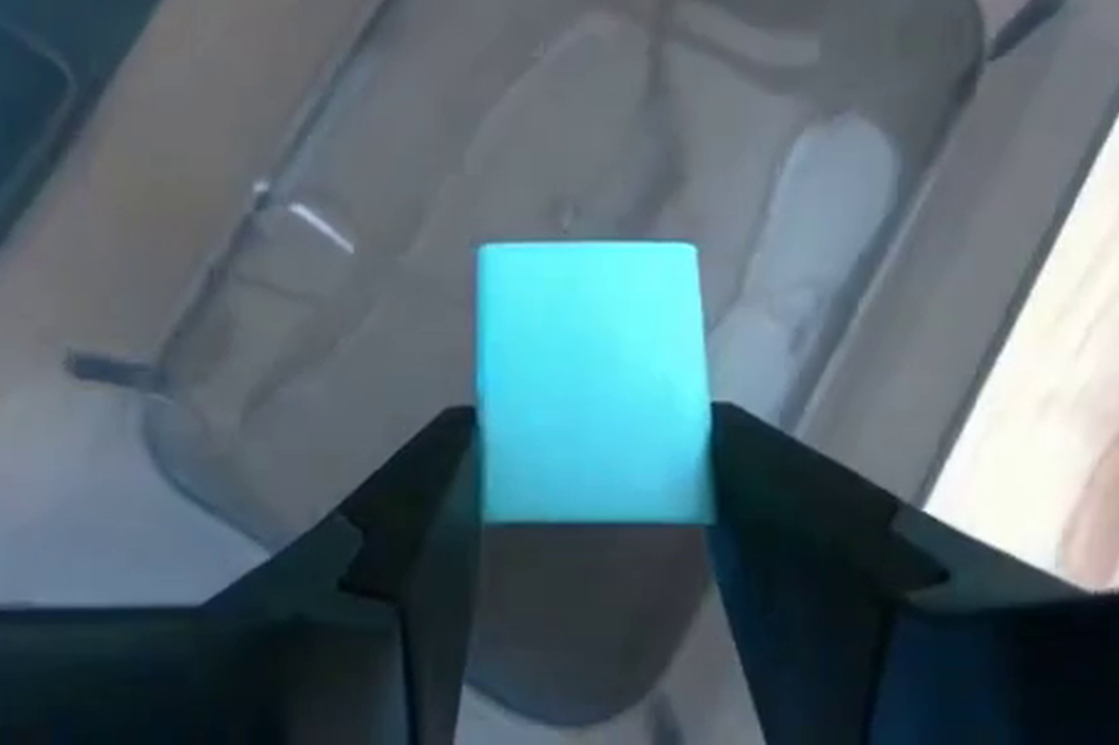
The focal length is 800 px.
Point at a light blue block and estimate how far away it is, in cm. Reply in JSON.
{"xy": [593, 399], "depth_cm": 10.0}
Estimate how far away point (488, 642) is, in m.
0.148
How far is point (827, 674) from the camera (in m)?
0.068
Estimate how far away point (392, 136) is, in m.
0.169
